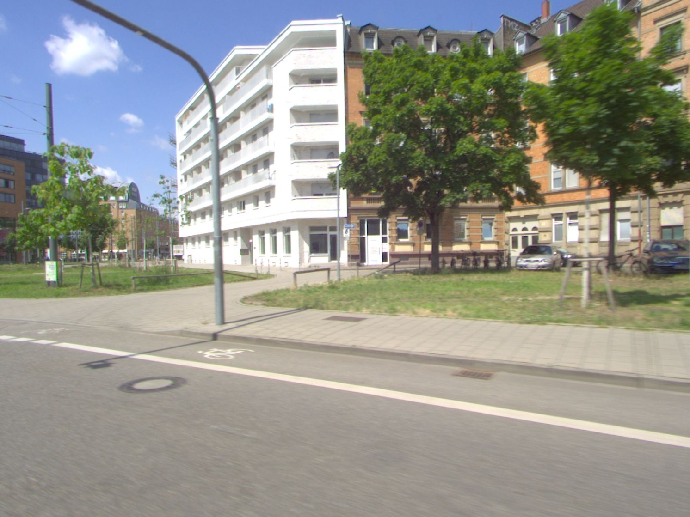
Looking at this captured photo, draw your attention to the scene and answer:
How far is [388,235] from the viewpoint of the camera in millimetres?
36538

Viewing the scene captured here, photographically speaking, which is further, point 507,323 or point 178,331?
point 178,331

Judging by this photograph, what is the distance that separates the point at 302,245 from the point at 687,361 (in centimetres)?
3235

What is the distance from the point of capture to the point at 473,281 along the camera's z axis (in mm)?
18062

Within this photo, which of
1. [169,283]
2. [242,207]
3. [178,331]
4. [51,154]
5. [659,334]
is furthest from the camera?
[242,207]

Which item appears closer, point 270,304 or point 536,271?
point 270,304

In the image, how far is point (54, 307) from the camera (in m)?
14.0

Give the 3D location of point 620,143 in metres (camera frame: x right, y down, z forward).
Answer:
(5.40, -2.17, 8.83)

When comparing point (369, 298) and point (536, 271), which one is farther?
point (536, 271)

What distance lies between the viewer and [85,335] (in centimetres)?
939

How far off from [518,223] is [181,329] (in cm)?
3267

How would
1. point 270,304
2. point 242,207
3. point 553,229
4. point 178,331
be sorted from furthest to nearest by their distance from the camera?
1. point 242,207
2. point 553,229
3. point 270,304
4. point 178,331

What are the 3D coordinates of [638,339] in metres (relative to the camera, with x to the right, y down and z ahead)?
(4.63, 1.22, 7.08)

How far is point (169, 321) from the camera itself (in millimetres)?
10811

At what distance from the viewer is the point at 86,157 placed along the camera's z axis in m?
19.1

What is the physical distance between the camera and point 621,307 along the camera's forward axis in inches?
393

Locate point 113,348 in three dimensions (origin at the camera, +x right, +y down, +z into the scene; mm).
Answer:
(-4090, 1529, 8093)

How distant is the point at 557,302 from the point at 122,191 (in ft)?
59.2

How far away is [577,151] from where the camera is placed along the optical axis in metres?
9.42

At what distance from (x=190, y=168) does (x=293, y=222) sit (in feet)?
98.8

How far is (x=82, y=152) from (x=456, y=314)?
1689 cm

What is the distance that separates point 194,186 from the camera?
6009 centimetres

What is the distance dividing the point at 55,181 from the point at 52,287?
17.3 feet
